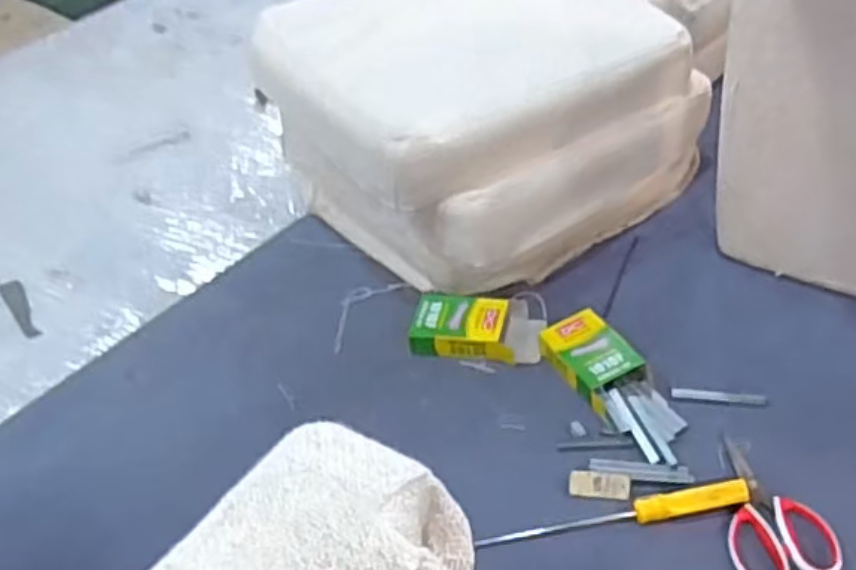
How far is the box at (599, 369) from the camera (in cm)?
101.7
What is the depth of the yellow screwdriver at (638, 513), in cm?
87.2
